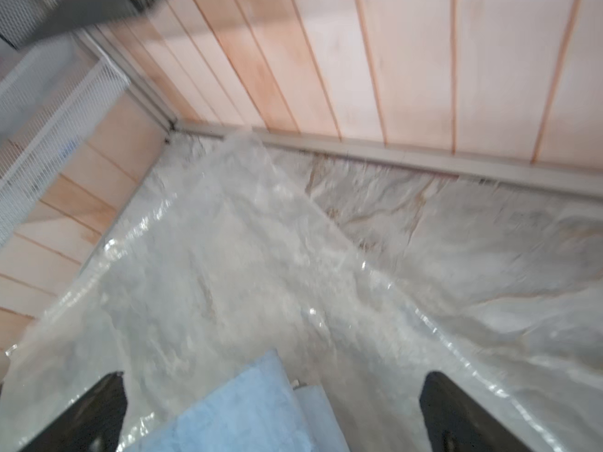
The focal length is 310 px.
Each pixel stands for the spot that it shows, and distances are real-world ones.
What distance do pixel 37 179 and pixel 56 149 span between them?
1.98 inches

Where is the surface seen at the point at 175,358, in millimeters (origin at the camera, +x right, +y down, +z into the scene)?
(-154, 148, 365)

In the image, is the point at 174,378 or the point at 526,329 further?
the point at 174,378

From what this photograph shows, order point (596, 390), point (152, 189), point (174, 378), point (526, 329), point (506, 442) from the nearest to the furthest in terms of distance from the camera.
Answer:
point (506, 442)
point (596, 390)
point (526, 329)
point (174, 378)
point (152, 189)

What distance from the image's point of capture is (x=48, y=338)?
0.495 metres

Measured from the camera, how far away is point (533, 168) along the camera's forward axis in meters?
0.299

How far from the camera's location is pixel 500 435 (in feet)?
0.254

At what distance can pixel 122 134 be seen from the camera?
569 mm

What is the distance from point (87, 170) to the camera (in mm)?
539

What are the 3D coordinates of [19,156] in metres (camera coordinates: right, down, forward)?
(-0.421, -0.096, 0.422)

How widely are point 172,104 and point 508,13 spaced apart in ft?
1.816

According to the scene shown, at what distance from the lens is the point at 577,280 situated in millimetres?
246

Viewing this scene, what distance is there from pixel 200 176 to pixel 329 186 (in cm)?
24.7

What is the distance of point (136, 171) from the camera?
2.003 ft

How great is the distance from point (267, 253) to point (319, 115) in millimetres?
181

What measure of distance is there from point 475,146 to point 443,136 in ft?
0.103

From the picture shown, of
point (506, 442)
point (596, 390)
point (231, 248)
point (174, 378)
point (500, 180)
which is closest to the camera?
point (506, 442)

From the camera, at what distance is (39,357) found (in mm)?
481

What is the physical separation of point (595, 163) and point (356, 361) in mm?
266

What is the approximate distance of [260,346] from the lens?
1.067 ft

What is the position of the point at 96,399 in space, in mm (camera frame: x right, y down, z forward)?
(-51, 40, 74)

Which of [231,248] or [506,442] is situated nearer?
[506,442]

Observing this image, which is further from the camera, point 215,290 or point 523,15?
point 215,290
